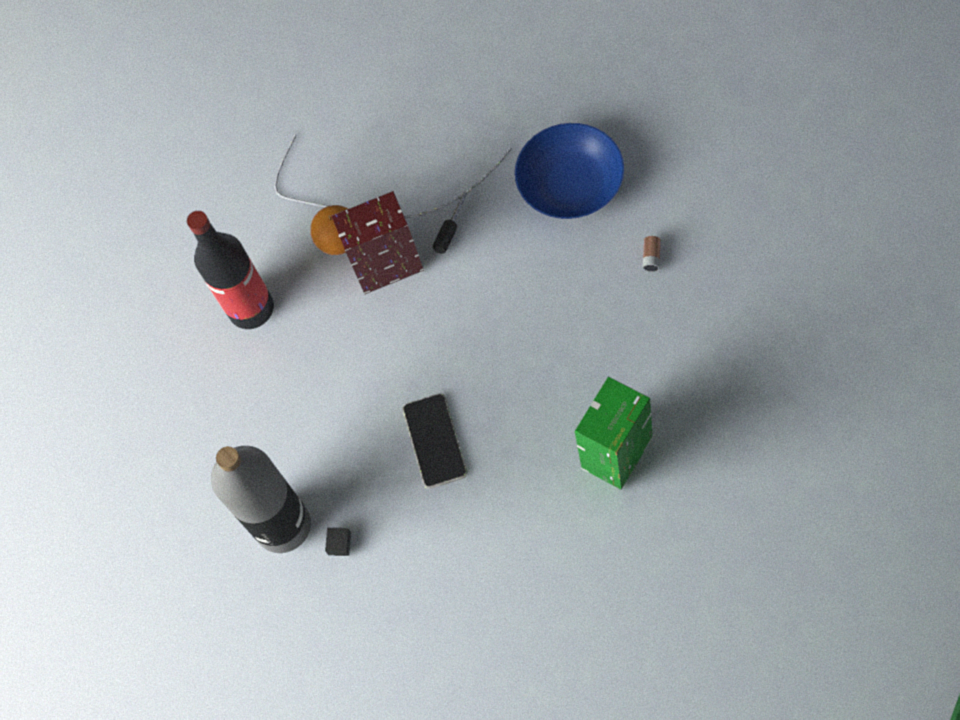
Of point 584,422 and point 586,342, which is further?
point 586,342

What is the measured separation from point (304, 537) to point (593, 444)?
1.530ft

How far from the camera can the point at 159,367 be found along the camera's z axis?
2491 mm

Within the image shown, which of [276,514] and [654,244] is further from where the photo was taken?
[654,244]

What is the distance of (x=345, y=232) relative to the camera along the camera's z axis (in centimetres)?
236.2

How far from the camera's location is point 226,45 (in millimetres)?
2713

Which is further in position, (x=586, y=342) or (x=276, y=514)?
(x=586, y=342)

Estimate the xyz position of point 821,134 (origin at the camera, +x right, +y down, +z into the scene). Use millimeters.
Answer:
(542, -358, 2508)

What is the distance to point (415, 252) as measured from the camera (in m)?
2.438

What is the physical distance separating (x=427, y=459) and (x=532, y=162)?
1.701ft

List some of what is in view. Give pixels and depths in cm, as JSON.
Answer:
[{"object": "box", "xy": [614, 432], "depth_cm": 218.4}, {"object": "block", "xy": [338, 541], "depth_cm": 231.9}]

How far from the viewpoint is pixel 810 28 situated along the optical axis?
2.585m

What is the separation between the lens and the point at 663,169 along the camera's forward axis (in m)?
2.518

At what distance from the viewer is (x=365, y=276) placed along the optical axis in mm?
2445

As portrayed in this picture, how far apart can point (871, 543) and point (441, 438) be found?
644 millimetres

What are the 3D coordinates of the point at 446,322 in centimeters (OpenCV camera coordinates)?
(-5.2, -5.8, 246.1)

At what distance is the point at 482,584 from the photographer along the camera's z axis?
2.293m

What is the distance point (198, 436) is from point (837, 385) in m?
0.972
